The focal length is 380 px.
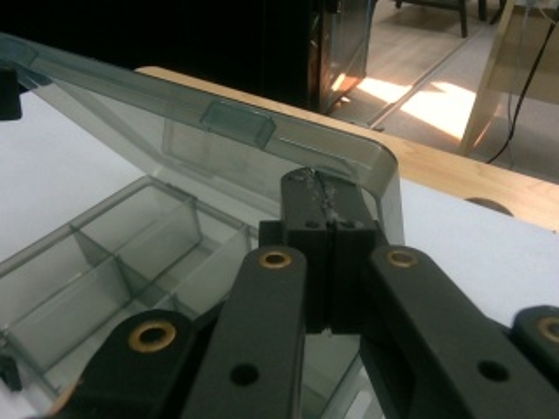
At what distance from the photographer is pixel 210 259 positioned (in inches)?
8.65

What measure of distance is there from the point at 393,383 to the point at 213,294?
0.16 metres

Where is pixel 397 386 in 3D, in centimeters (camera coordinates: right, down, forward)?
(2.2, 3.3, 7.0)

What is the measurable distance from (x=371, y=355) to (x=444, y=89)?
2.35 m

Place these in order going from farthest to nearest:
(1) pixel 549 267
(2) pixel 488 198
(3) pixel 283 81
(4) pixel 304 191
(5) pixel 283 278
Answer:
(3) pixel 283 81 → (2) pixel 488 198 → (1) pixel 549 267 → (4) pixel 304 191 → (5) pixel 283 278

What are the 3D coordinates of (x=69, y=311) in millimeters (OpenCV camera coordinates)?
(-116, 56, 211)

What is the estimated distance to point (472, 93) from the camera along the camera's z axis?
207.4 cm

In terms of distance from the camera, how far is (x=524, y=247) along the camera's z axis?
277mm

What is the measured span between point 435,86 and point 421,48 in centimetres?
68.4

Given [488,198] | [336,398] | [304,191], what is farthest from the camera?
[488,198]

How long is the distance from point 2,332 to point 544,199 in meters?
0.42

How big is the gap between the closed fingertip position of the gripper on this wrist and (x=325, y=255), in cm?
2.9

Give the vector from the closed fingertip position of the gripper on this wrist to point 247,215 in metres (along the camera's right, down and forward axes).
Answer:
(-0.031, -0.003, 0.130)

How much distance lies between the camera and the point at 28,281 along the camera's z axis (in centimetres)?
22.6

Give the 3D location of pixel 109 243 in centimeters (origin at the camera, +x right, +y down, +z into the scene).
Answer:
(-11.6, 2.3, 26.1)

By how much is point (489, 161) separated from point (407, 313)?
1.68 m

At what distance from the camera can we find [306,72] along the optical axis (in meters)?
1.52

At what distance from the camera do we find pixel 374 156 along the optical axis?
0.306 ft

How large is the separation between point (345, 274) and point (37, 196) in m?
0.34

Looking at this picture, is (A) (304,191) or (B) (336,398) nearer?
(A) (304,191)

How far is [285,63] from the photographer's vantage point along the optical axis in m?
1.44

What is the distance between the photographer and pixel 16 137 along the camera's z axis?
1.364 feet

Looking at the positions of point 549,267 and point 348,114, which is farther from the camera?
point 348,114

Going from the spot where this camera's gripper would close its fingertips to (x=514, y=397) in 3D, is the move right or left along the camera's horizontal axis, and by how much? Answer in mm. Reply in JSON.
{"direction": "right", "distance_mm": 18}

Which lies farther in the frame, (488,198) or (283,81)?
(283,81)

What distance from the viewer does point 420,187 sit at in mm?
333

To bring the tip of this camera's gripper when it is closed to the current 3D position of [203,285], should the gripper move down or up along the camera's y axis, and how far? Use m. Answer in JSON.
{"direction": "down", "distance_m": 0.036}
